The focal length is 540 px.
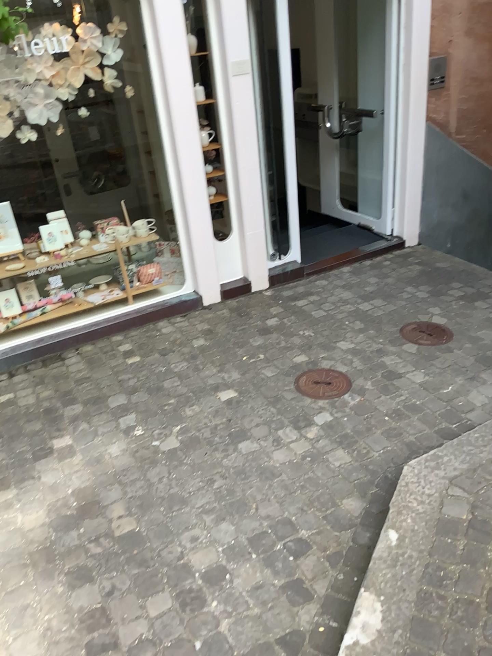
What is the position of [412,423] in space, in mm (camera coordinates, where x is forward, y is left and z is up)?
(2576, -793, -482)

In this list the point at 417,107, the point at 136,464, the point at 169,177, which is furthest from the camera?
the point at 417,107

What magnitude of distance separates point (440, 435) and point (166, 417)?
1.31 metres

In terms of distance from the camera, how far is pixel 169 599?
1.78m

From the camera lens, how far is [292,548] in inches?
76.9

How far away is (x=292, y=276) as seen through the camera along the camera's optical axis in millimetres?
4234

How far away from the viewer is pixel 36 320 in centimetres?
369

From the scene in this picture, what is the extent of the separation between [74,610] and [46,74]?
265 cm

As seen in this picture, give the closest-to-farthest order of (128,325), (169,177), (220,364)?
(220,364) < (169,177) < (128,325)

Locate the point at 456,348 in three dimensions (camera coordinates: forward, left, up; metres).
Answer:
(3.21, -1.25, -0.16)

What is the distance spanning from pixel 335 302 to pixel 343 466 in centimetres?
169

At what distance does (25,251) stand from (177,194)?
3.61 feet

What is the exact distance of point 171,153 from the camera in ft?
11.1

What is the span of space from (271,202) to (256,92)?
0.77m

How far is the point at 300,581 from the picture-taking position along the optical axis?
5.97 feet

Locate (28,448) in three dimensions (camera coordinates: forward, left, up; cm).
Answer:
(262, 104, -61)

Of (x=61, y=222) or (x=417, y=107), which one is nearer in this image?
(x=61, y=222)

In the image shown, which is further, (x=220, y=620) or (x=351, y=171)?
(x=351, y=171)

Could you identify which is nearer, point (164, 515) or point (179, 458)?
point (164, 515)

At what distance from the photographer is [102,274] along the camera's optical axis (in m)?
4.27

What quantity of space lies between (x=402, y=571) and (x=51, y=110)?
114 inches

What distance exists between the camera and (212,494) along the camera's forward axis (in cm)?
223

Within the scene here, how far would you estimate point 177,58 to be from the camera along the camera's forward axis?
10.3 ft
